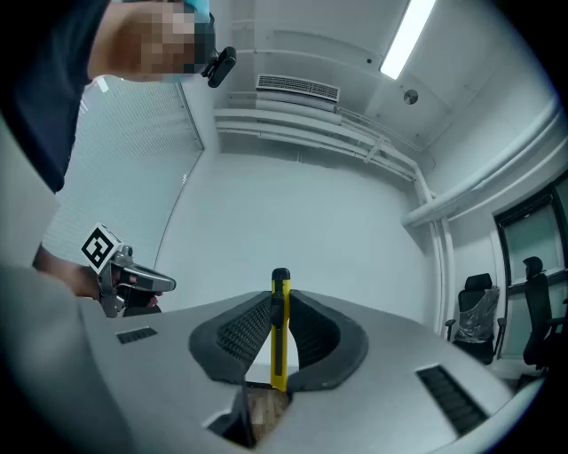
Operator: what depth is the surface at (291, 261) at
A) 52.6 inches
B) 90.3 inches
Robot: A)
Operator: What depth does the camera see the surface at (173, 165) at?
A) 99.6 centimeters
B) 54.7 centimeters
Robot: A)
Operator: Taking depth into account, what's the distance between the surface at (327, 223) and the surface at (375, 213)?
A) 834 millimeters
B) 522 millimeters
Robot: A)
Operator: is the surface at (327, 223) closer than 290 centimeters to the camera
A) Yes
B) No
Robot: A)
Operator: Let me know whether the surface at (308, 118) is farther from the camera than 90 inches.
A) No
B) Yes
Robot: A)
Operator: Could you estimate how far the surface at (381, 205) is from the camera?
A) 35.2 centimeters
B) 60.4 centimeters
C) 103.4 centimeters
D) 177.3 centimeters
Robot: D)
